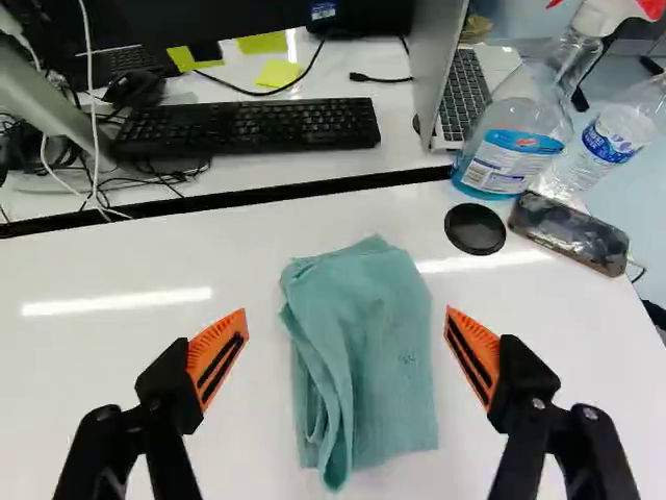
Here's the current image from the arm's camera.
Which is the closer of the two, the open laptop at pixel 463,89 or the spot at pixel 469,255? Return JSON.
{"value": "spot at pixel 469,255"}
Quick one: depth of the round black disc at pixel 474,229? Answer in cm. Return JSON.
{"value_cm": 37.1}
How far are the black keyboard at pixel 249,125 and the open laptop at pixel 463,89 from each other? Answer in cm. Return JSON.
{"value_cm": 40.3}
